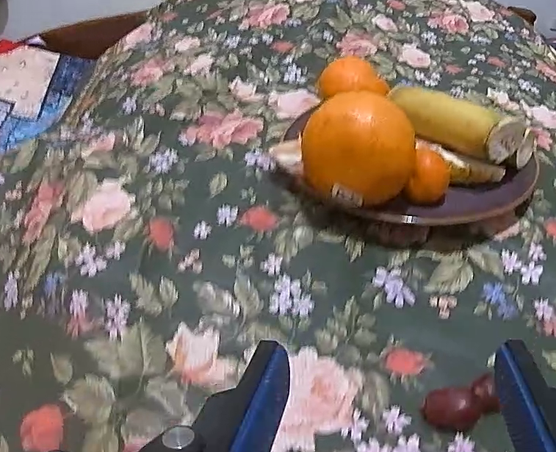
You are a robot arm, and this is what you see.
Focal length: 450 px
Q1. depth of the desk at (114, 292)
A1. Around 9 inches.

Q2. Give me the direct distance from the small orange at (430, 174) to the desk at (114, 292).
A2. They're about 8 inches apart.

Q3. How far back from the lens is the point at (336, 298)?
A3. Depth: 10 inches.

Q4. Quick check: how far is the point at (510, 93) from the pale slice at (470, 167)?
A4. Roughly 8 inches.

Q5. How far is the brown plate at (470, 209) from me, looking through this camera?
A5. The camera is 11 inches from the brown plate at (470, 209).

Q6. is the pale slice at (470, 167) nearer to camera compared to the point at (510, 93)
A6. yes

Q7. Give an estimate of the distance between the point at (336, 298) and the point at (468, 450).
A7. 4 inches

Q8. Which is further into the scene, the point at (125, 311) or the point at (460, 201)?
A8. The point at (460, 201) is farther.

